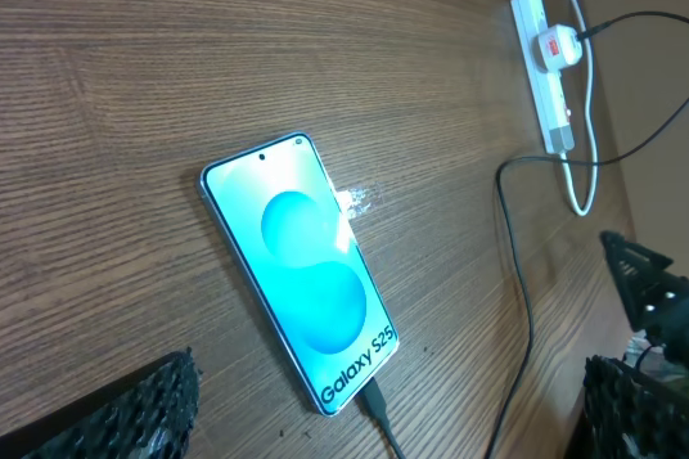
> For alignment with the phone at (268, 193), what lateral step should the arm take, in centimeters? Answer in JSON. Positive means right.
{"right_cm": -6.6}
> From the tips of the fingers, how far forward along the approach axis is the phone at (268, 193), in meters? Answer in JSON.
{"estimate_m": 0.128}
